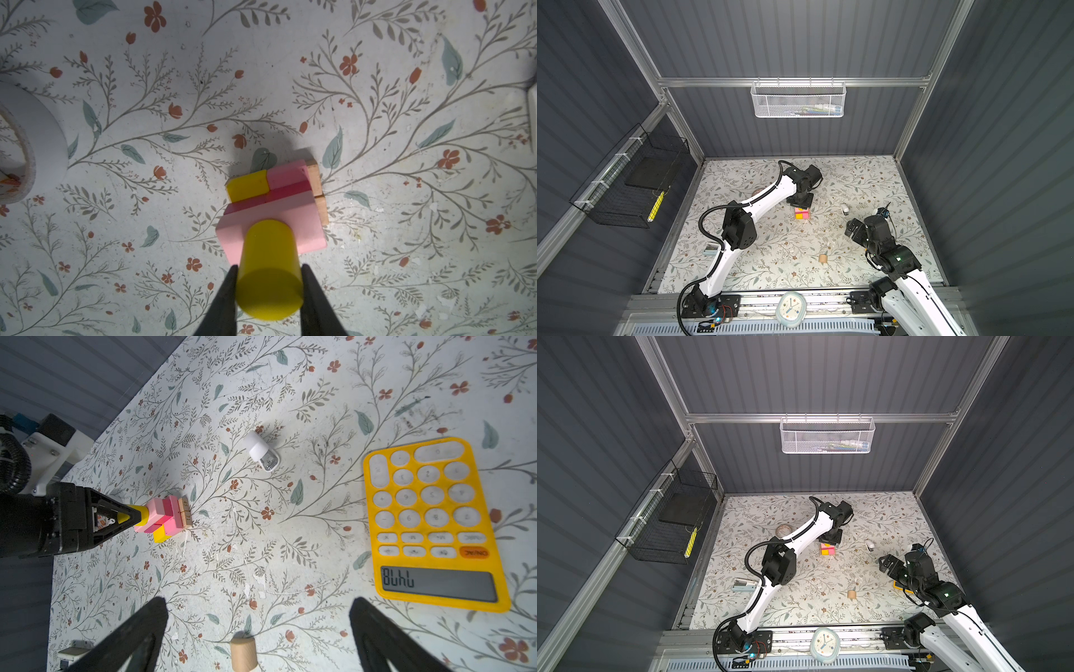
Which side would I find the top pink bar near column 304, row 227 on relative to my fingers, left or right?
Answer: Right.
